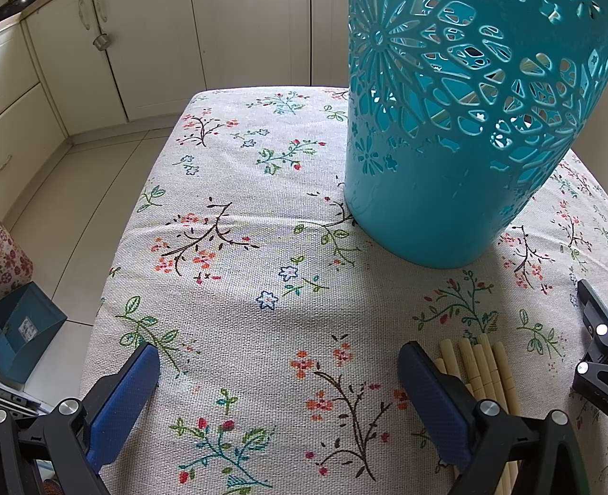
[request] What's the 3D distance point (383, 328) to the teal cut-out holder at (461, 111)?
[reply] 9 cm
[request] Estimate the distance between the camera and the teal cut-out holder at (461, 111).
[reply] 8 cm
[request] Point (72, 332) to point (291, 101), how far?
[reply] 79 cm
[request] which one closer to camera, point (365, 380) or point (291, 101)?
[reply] point (365, 380)
